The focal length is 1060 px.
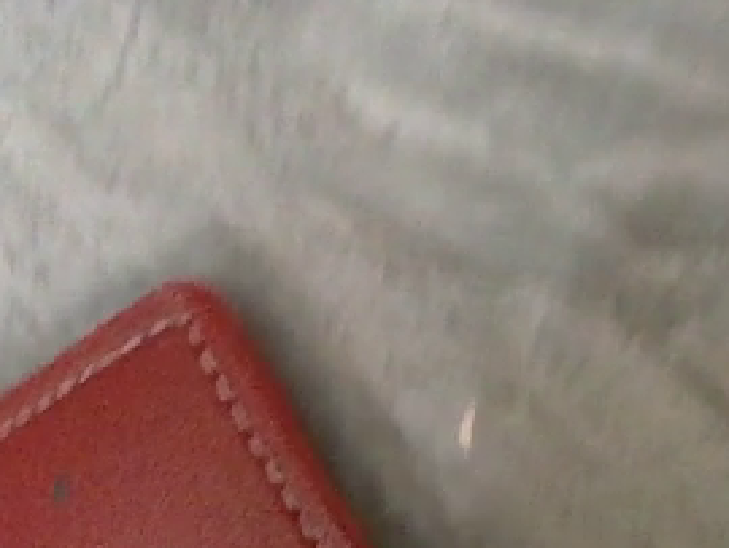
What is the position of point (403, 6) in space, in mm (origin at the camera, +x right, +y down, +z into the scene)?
(3, -22, 87)

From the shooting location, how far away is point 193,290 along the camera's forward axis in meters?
0.100

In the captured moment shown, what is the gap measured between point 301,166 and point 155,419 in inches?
1.10

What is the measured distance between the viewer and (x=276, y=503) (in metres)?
0.099

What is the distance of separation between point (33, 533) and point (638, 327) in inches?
2.54

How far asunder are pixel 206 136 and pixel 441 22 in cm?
2.7

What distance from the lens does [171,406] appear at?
101mm

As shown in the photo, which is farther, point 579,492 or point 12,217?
point 12,217

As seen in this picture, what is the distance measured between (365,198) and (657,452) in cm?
3.3

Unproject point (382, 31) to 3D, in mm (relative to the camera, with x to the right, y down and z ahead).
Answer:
(2, -21, 89)

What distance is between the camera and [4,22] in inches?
4.28

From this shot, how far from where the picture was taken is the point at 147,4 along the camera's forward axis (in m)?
0.100

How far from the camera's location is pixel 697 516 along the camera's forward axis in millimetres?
88

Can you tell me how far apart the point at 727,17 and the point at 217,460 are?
0.196ft

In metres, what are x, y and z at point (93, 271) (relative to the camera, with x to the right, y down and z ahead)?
(-0.028, 0.000, 0.113)

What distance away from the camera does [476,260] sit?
9.1 centimetres

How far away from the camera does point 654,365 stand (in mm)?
86

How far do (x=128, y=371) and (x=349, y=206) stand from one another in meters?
0.027

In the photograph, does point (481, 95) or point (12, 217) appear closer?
point (481, 95)

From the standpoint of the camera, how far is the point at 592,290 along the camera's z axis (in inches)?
3.40
